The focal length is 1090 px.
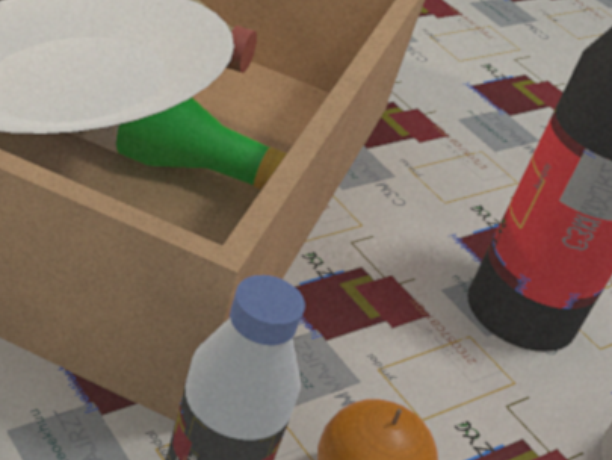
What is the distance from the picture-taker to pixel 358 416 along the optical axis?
571mm

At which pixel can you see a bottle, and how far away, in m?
[231,421], 0.481 m

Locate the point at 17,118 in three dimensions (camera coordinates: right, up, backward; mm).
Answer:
(-170, 66, -633)

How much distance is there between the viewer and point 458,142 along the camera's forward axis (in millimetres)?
907

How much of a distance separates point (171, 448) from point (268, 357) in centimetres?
8.6

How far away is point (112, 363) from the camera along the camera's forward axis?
23.58 inches

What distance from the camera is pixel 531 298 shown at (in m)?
0.707

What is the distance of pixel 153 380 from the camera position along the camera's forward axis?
1.952 feet

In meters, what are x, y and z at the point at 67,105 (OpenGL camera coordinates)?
(-0.143, 0.075, -0.649)

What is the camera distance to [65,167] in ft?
2.464

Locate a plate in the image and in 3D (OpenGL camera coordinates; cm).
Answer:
(70,59), at (-15.2, 11.0, -69.9)

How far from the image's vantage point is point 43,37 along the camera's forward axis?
0.722 meters

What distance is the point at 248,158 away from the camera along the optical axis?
743 millimetres
